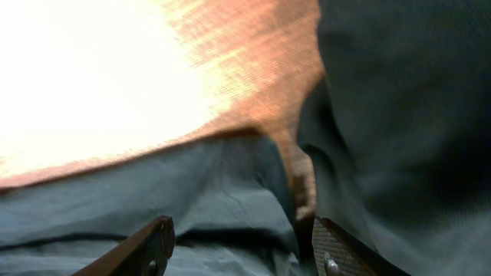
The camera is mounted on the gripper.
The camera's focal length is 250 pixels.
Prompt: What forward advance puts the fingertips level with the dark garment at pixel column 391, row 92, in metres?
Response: 0.013 metres

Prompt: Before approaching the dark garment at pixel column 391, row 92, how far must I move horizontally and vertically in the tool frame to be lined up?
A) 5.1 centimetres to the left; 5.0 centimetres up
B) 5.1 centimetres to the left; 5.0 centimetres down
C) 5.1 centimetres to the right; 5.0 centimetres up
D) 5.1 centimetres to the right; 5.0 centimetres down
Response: C

